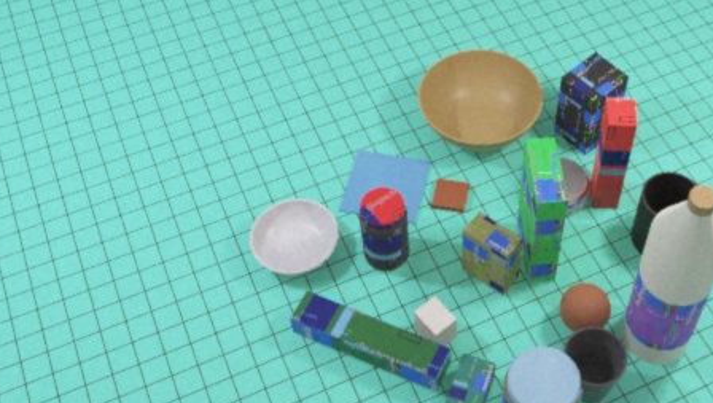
### depth from camera for the spot at pixel 483,384
about 1.19 metres

### The box located at 371,340 closer than 3 metres to the lens? Yes or no?
yes

### Tell me the distance from the viewpoint to the block located at 435,322.
about 1.23 metres

